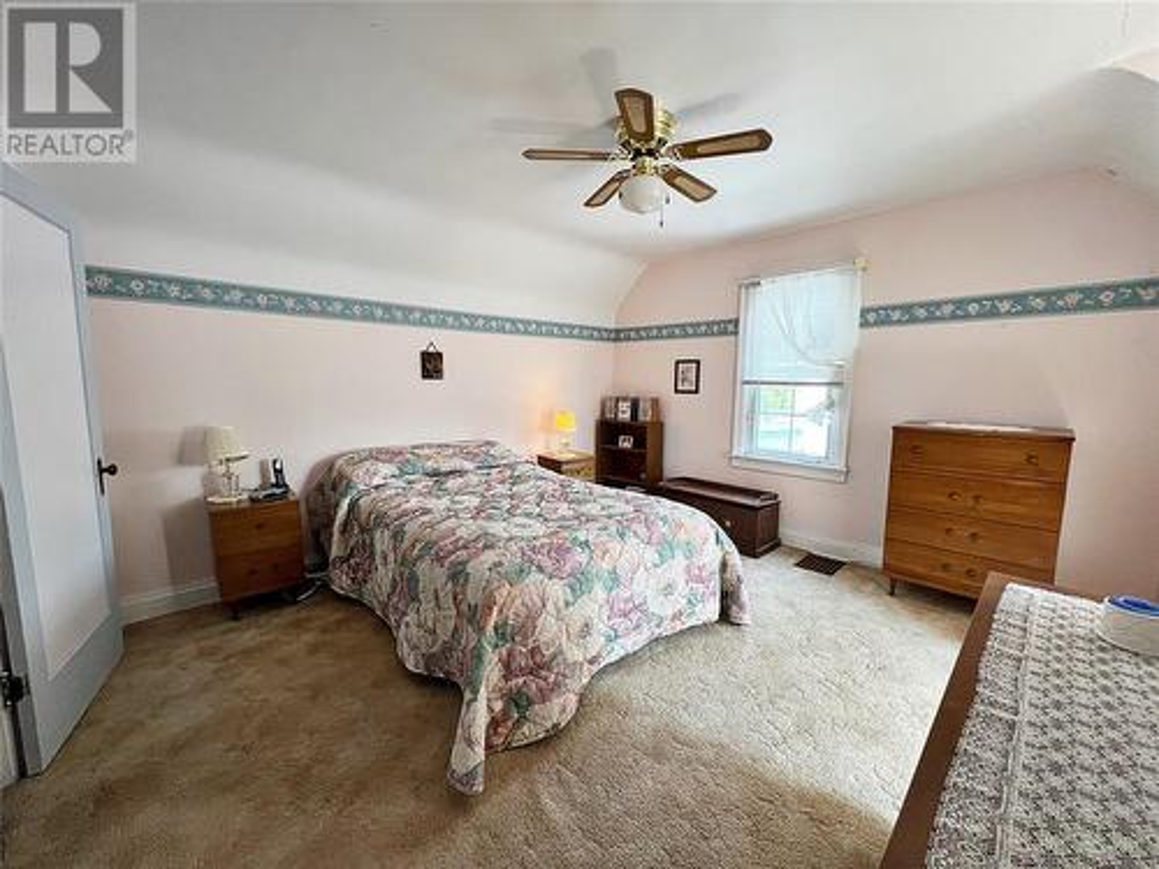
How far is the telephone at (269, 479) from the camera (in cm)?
300.3
